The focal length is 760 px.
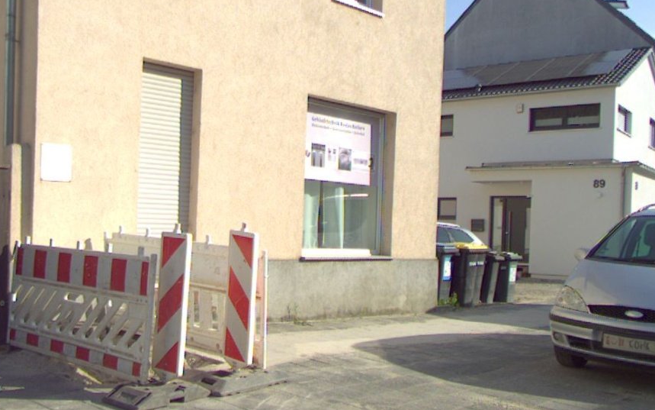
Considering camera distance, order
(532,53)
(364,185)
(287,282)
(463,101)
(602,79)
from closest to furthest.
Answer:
1. (287,282)
2. (364,185)
3. (602,79)
4. (463,101)
5. (532,53)

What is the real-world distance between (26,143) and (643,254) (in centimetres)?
616

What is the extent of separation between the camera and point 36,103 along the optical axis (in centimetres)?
705

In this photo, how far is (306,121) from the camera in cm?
1015

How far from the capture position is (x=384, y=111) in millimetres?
11869

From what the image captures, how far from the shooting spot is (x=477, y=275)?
13918mm

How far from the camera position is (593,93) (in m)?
23.7

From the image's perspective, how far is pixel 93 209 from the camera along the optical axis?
24.9ft

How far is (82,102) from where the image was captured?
7.47 metres

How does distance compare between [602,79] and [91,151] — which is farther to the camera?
[602,79]

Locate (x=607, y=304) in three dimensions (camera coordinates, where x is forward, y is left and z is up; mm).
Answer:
(8288, -2739, -969)

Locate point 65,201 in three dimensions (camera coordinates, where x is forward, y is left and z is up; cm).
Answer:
(730, 263, 4)

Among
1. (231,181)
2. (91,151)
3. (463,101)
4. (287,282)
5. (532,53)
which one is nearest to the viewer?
(91,151)

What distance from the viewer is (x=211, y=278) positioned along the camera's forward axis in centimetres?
676

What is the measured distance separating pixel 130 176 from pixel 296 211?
271cm

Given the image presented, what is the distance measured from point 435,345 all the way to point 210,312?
121 inches

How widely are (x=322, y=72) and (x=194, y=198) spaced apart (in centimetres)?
277

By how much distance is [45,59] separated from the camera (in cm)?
713

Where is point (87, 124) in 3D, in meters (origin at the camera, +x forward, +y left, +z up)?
(7.50, 2.45, 0.81)

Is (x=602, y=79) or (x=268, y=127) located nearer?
(x=268, y=127)

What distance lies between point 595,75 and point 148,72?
61.2 ft

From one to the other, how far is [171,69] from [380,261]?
4.46 metres

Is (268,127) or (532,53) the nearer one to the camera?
(268,127)
